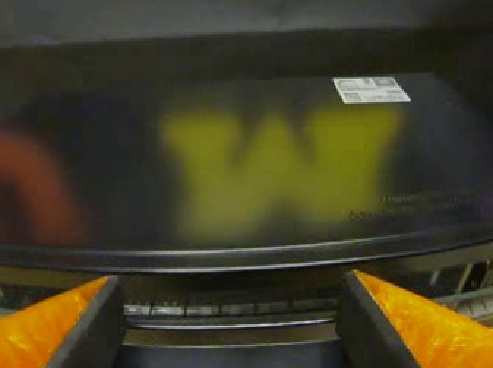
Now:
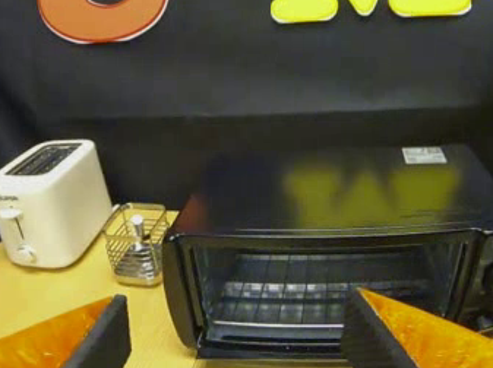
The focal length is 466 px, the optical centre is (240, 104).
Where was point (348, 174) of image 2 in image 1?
[249, 117]
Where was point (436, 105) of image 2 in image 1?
[367, 26]
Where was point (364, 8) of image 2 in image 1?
out of view
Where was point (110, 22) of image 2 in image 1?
out of view
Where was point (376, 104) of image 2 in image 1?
[286, 23]
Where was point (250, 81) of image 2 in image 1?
out of view
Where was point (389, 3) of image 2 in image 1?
out of view
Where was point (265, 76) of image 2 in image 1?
out of view
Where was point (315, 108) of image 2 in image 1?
[196, 31]
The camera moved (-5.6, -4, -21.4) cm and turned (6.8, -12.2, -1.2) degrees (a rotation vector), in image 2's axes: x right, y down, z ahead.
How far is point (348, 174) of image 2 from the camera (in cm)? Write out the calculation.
In image 1: (249, 117)
Lens distortion: too large to triangulate
Depth by eye ≈ 46.6 cm
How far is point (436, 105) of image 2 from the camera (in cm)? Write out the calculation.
In image 1: (367, 26)
Lens distortion: too large to triangulate
Depth by eye ≈ 71.7 cm
